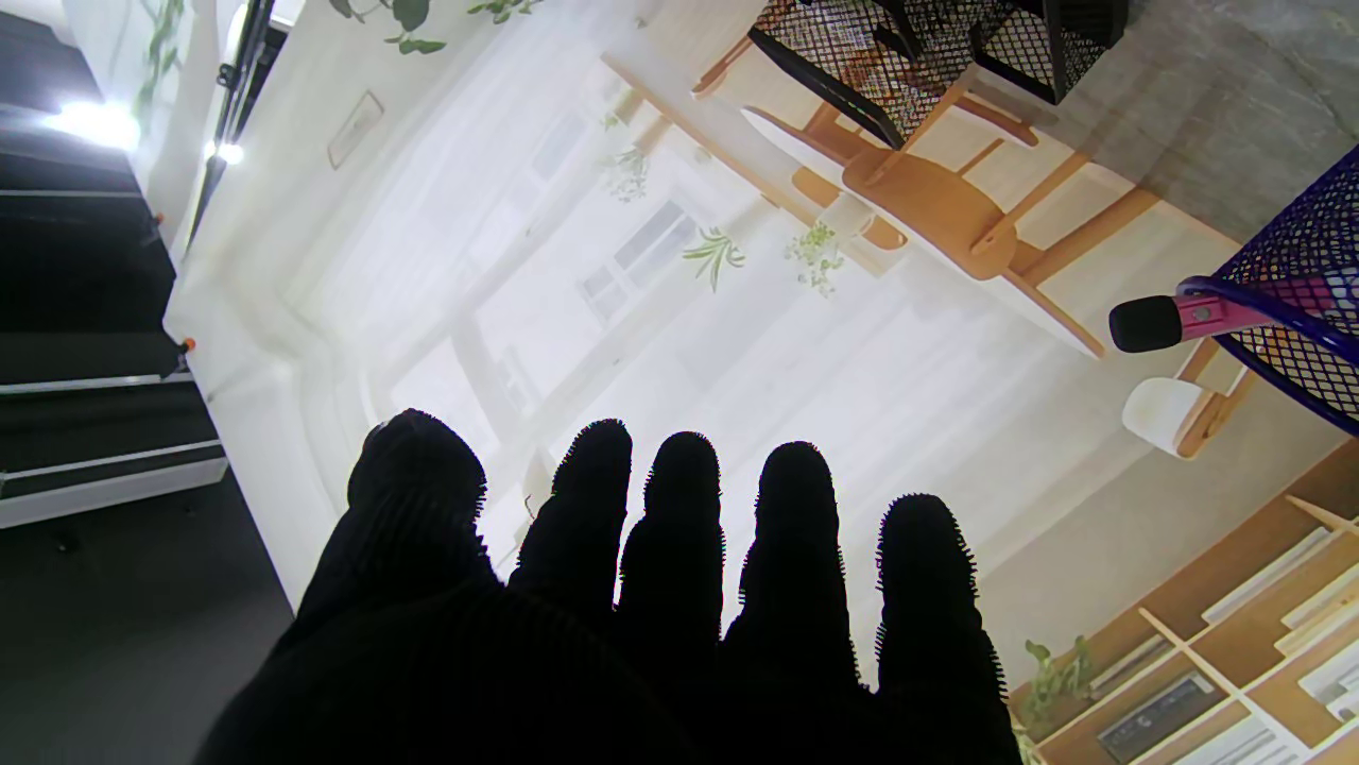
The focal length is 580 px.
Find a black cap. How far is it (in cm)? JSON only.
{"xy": [1144, 320], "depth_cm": 18.0}
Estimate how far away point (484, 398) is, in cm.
70.9
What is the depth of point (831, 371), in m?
0.504
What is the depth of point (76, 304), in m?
2.979
